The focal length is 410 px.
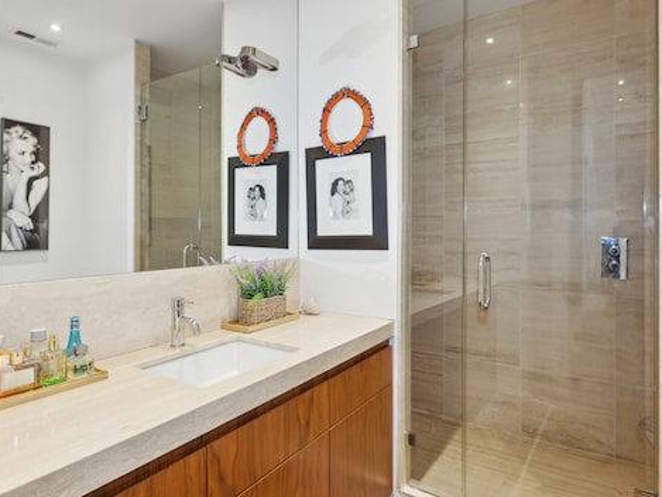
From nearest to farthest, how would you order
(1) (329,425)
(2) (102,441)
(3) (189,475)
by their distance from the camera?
(2) (102,441)
(3) (189,475)
(1) (329,425)

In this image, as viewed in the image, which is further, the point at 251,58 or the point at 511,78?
the point at 511,78

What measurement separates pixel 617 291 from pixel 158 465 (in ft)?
6.27

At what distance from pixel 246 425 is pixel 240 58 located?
1.50m

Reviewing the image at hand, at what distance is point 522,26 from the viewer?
6.91 ft

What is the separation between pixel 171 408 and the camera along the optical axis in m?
0.96

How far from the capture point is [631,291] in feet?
5.63

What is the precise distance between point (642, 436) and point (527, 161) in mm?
1342

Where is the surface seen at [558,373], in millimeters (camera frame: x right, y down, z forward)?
(1222, 670, 2272)

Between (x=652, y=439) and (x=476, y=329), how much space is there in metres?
0.86

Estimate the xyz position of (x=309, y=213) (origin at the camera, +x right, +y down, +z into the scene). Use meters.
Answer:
(-0.11, -0.18, 2.11)

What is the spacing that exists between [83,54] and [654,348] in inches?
87.5

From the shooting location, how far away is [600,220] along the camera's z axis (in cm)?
193

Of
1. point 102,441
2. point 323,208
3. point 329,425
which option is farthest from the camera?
point 323,208

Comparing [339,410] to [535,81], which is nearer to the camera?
[339,410]

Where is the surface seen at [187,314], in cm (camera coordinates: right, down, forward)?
(-57, 26, 161)

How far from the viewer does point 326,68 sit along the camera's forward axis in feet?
6.67

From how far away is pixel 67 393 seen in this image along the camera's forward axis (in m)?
1.05

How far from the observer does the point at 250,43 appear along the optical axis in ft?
6.39

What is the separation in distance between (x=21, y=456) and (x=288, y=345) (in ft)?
2.87

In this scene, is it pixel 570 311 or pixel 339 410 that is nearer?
pixel 339 410

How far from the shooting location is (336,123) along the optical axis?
2.01 metres

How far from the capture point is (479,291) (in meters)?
2.18
